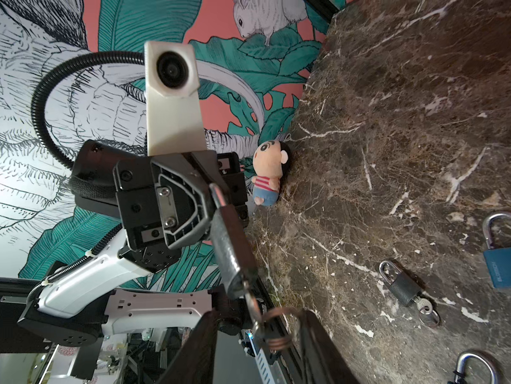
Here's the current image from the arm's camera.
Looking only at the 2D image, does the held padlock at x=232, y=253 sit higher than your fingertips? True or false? True
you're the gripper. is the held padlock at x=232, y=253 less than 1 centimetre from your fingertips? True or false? False
